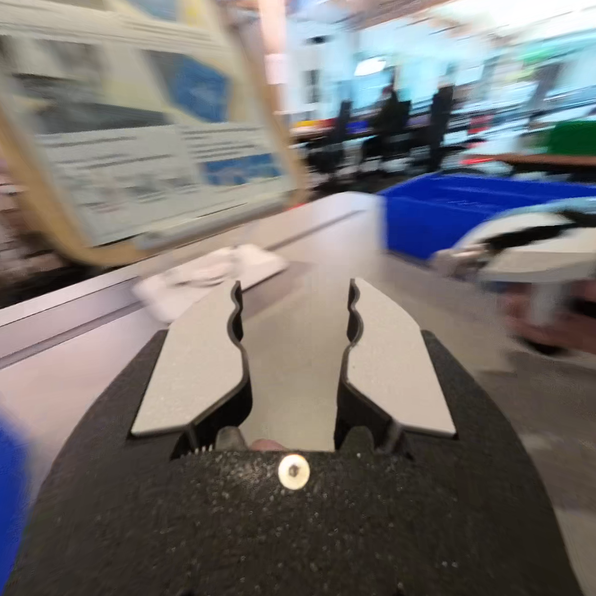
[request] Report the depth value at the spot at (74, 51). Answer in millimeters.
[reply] 250 mm
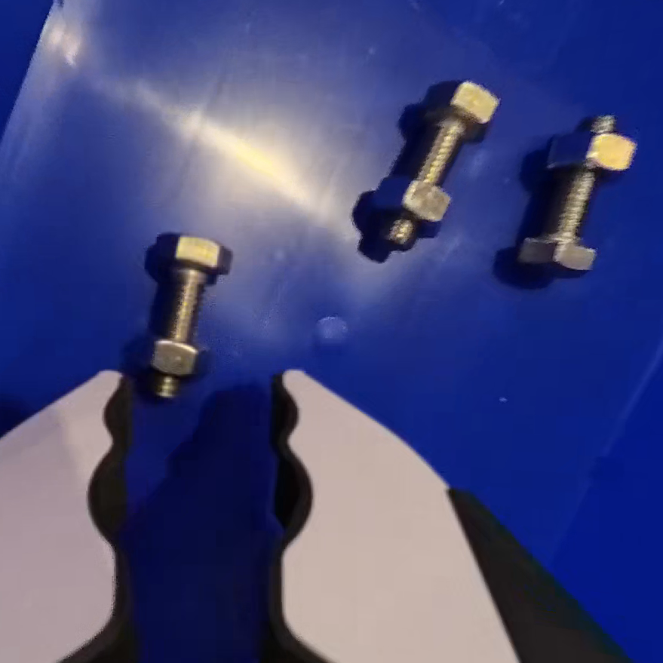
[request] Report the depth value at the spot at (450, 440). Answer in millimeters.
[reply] 177 mm
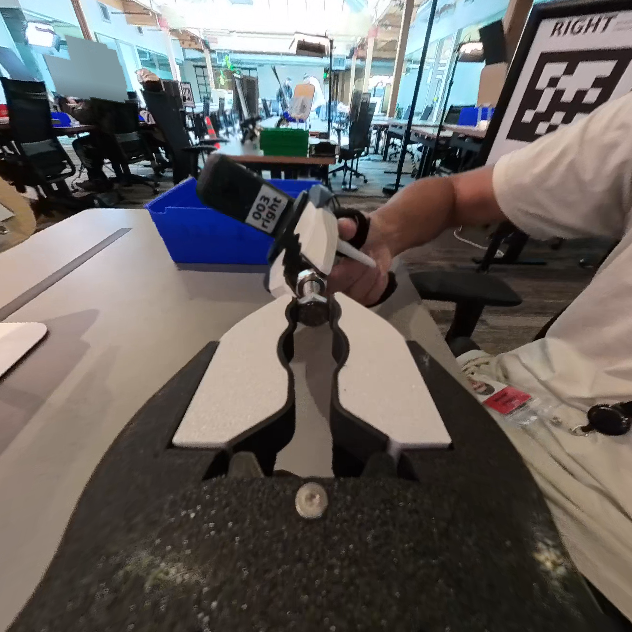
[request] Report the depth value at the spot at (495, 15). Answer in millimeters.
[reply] 3923 mm
